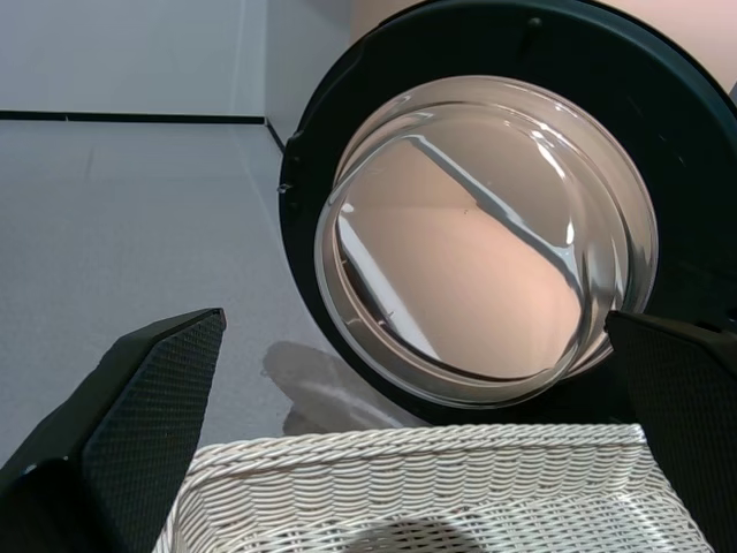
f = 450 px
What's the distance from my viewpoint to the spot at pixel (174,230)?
The depth is 1.052 m.

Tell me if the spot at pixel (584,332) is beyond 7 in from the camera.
Yes

